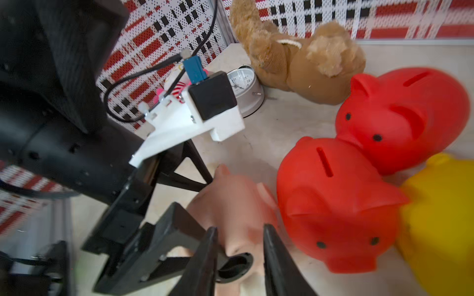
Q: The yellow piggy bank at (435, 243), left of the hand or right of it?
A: Right.
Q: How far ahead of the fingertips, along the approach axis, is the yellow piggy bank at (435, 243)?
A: About 19 millimeters.
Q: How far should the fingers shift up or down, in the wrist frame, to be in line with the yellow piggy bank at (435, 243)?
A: Down by 28 millimeters.
